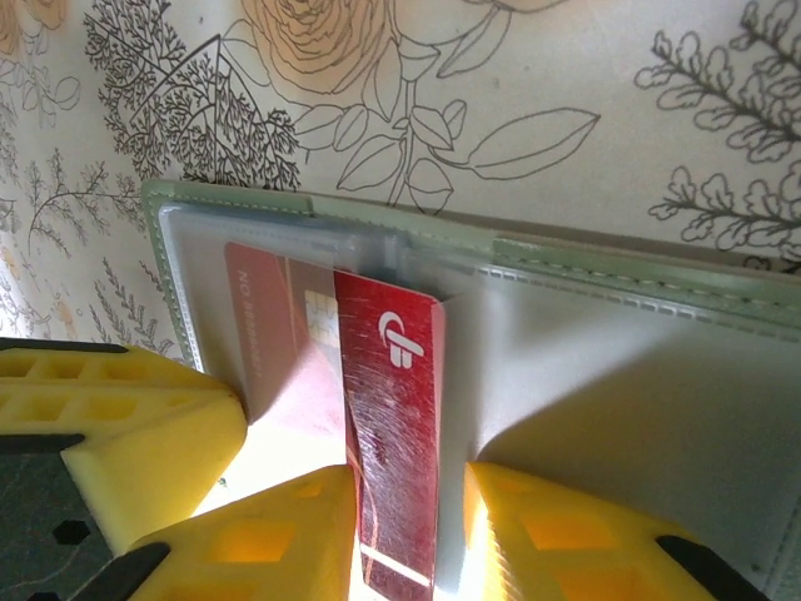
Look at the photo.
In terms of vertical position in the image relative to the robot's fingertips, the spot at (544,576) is further down.
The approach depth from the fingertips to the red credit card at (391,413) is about 0.7 centimeters.
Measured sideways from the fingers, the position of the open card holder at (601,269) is 2.7 centimeters to the right.
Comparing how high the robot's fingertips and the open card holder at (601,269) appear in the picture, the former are lower.
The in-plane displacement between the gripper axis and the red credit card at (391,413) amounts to 0.4 centimeters to the left and 1.2 centimeters up.
